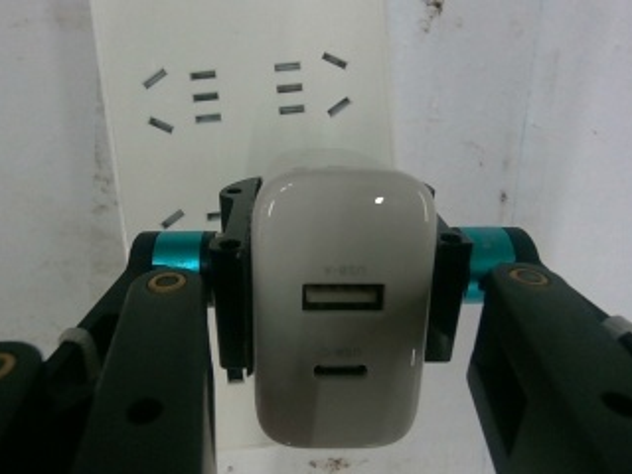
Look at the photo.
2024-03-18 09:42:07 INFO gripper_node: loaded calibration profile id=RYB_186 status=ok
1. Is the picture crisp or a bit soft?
A bit soft and grainy
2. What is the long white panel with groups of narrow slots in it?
It looks like a power strip with several sockets.
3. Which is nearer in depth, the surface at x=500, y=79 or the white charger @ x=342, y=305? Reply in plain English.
The white charger @ x=342, y=305 sits closer.
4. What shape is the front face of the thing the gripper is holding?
It is an upright rectangle with rounded corners.
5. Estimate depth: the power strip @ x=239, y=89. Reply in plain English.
Depth: 5.0 in.
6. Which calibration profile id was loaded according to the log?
RYB_186
